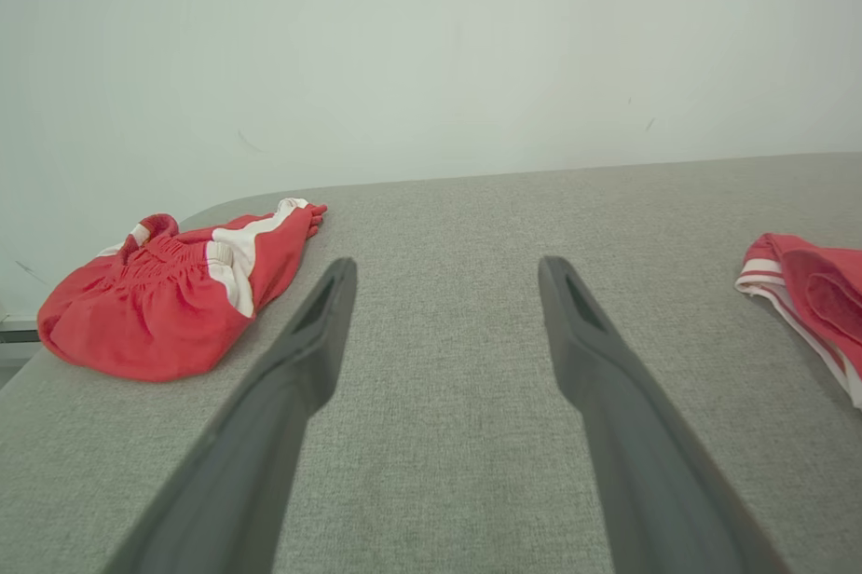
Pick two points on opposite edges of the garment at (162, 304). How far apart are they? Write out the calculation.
Physical size ≈ 21.8 cm
Edges: (81, 365), (304, 200)
Size in the image = √((304 - 81)² + (365 - 200)²) = 277 px
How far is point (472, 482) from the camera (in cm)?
20.5
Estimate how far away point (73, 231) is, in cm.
72.3
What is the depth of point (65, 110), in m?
0.631
